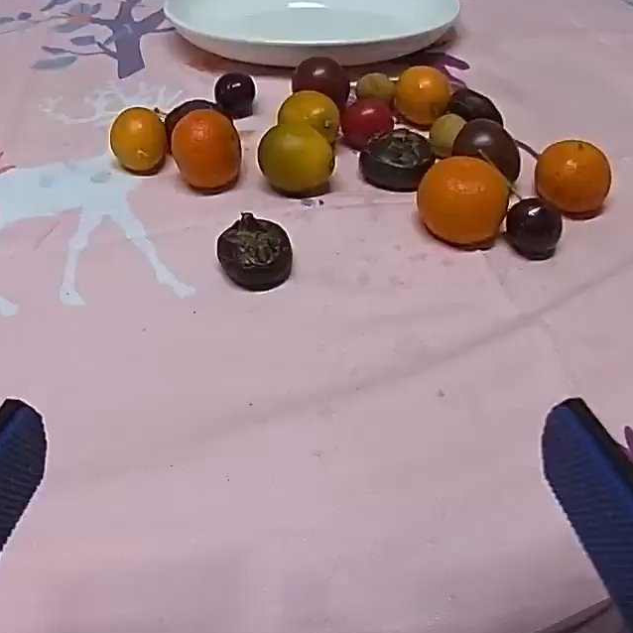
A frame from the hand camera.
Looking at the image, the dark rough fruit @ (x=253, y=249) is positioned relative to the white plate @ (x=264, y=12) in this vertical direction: down.
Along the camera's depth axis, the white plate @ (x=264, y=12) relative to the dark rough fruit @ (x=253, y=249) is farther.
